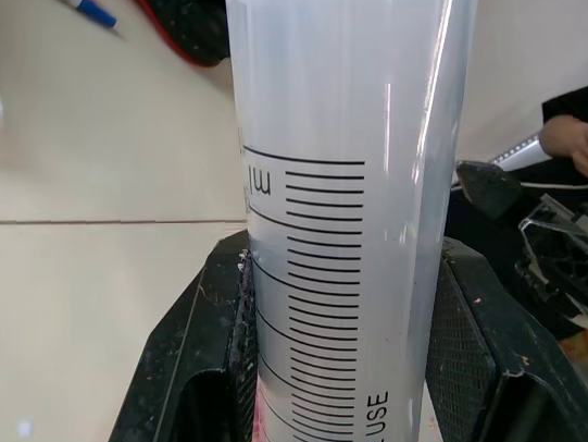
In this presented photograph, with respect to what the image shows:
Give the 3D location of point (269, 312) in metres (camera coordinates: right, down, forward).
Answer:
(-0.005, 0.017, 0.079)

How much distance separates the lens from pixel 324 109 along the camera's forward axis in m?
0.062

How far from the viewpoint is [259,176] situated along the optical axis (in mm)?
70

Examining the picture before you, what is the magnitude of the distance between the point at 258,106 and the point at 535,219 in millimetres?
152

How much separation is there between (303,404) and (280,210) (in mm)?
39

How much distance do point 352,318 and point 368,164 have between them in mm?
26

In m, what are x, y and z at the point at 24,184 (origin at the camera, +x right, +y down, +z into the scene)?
(-0.151, -0.020, 0.237)

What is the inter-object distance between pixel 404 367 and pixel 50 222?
8.95 inches

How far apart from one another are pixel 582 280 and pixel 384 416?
0.139 meters

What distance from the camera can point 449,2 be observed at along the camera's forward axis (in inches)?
2.37

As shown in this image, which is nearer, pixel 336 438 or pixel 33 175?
pixel 336 438

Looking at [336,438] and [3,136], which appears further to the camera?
[3,136]

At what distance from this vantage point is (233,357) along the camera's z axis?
0.062 meters

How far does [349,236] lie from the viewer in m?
0.066

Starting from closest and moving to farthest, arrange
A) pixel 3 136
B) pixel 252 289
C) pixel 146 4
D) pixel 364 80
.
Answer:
pixel 364 80, pixel 252 289, pixel 3 136, pixel 146 4

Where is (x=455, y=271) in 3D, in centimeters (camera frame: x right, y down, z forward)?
(2.8, 0.9, 7.4)

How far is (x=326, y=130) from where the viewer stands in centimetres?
6.3

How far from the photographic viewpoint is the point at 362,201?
0.064 meters

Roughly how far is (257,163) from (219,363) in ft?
0.102

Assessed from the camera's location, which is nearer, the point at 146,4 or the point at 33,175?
the point at 33,175

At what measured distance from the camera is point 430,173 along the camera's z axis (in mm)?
66

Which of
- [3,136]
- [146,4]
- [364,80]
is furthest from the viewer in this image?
[146,4]

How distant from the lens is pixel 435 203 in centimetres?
6.9
